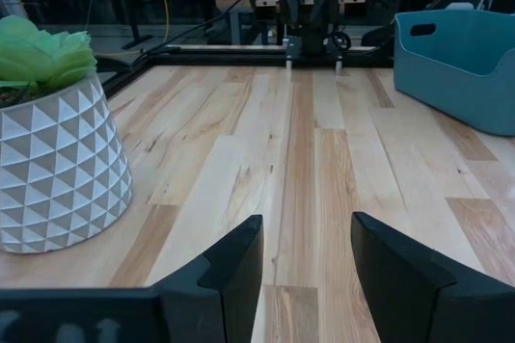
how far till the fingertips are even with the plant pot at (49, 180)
12.0 cm
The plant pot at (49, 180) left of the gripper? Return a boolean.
true
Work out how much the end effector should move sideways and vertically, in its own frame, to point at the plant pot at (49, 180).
left: 18.3 cm and down: 3.0 cm
